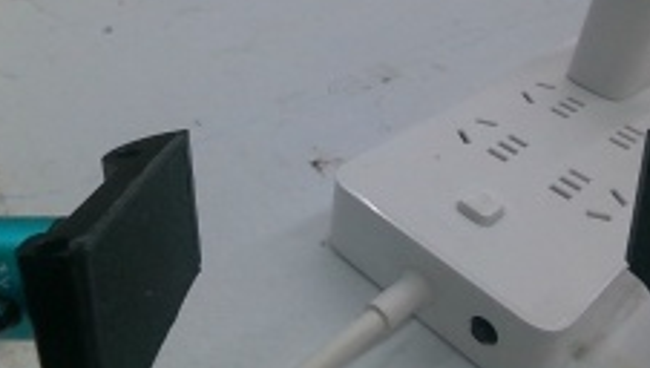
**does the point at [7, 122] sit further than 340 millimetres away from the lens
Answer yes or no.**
no

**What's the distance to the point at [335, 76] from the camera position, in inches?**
approx. 12.1 inches

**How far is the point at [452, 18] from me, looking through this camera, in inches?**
approx. 14.3 inches

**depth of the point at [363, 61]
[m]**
approx. 0.318 metres

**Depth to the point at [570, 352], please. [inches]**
approx. 7.0 inches

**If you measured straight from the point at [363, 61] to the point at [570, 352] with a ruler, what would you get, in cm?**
approx. 18.6 centimetres

